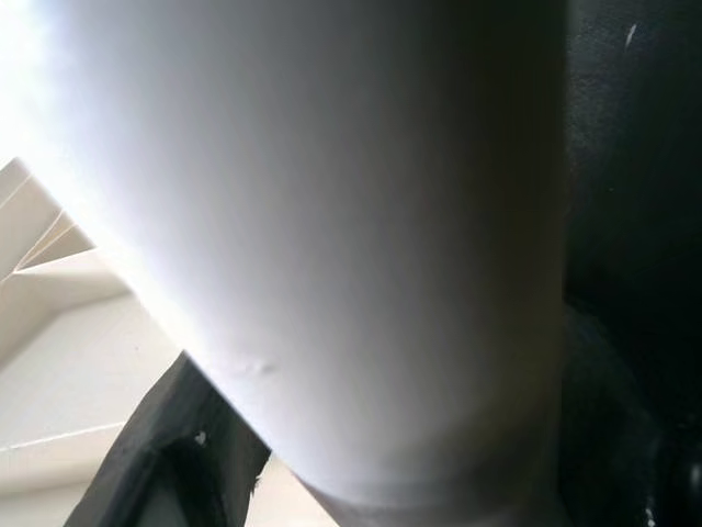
1. Could you estimate how far the spot at (252,93) is from the camera, in cm? Leave out the unit.
4.4
2. Estimate how far the spot at (380,306) lies from the spot at (470,40) in the physical scene. Report lengths in cm. Leave out the unit.
3.2
3. Depth reading at the spot at (256,184), in cm? Leave out the unit.
4.9
4. Compute the depth of the spot at (470,40) in camera coordinates. Report lengths in cm. Leave out the unit.
4.5
